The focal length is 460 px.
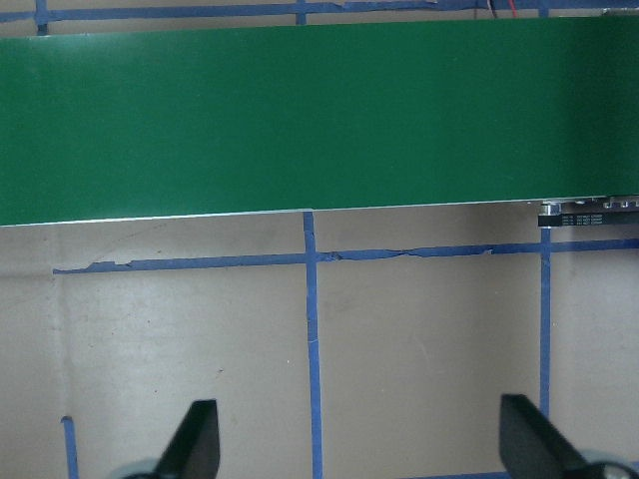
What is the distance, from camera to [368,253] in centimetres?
46.6

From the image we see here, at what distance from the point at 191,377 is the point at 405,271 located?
0.793ft

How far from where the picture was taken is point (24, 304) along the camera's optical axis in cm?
45.5

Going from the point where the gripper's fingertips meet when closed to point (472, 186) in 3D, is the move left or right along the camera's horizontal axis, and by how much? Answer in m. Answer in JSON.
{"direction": "right", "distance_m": 0.115}

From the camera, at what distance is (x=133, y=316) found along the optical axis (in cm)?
46.1

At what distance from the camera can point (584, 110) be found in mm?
389

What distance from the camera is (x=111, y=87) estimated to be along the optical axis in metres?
0.373

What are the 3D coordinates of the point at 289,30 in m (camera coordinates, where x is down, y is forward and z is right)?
(-0.169, 0.375, -0.026)

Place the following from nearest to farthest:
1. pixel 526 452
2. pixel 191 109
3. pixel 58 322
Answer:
pixel 526 452 < pixel 191 109 < pixel 58 322

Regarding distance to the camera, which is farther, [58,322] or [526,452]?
[58,322]

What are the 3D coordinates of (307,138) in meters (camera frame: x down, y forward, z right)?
(-0.083, 0.381, -0.012)

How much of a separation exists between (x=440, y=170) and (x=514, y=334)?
0.208m

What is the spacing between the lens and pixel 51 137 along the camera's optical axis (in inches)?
14.72

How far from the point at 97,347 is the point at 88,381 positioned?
0.120 feet

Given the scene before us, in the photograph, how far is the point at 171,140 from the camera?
1.240 ft

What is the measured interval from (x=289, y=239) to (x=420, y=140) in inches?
6.32

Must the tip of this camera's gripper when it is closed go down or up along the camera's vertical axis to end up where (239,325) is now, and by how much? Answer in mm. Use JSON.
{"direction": "down", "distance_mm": 29}

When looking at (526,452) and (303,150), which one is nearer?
(526,452)

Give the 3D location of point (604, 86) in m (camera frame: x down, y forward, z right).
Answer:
(-0.129, 0.389, 0.238)

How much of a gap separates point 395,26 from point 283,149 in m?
0.135

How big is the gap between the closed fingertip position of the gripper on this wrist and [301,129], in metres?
0.267

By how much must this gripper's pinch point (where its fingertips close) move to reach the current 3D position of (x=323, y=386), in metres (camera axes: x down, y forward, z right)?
(0.093, 0.316, -0.009)

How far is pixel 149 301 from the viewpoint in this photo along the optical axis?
1.511 feet

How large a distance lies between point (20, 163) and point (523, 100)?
1.364ft

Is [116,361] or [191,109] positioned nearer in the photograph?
[191,109]

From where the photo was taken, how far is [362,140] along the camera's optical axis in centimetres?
38.3

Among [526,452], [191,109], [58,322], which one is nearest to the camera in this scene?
[526,452]
